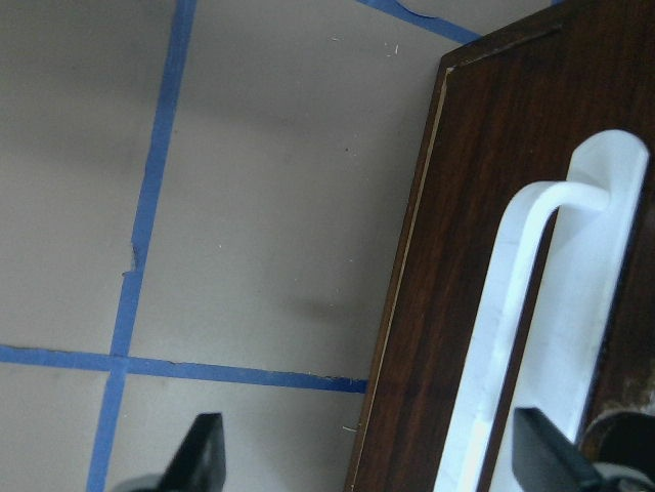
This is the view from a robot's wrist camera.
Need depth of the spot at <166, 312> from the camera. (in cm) 27.7 centimeters
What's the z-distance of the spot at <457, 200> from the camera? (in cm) 26.2 centimeters
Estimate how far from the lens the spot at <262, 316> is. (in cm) 29.6 centimeters
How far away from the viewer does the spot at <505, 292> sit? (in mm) 148 millimeters
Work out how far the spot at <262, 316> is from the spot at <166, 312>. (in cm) 5.7 centimeters
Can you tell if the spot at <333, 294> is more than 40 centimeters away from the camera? nope
